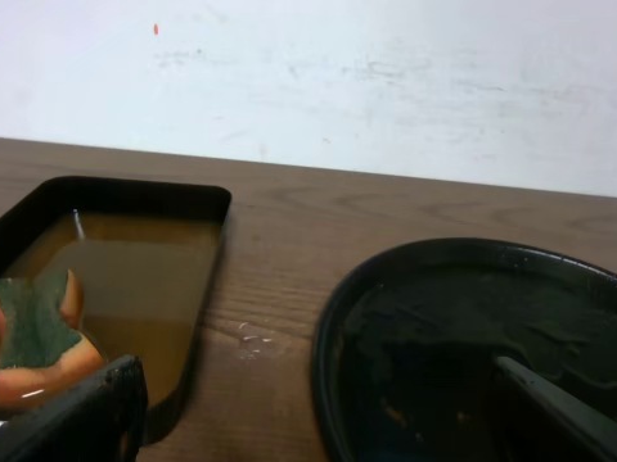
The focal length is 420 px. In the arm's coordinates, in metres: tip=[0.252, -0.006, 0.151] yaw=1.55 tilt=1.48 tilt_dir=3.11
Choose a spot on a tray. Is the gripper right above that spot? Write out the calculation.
Tray: at (122, 230)
Going straight down, the gripper lands: below the picture
Offset right in the picture ≈ -0.180 m
Offset up in the picture ≈ 0.293 m
Picture right, in the arm's axes = (cos(yaw), sin(yaw)) = (cos(1.55), sin(1.55)) = (0.021, 1.000)
Picture up, in the arm's axes = (-sin(yaw), cos(yaw)) = (-1.000, 0.021)
Move = offset right * picture right + offset up * picture up = -0.180 * (0.021, 1.000) + 0.293 * (-1.000, 0.021) = (-0.297, -0.174) m
Goal = tip + move = (0.252, -0.006) + (-0.297, -0.174) = (-0.045, -0.180) m
Length of the move = sqrt((-0.297)^2 + (-0.174)^2) = 0.344 m
Lined up (within 0.02 m)? 0.344 >= 0.02, so no
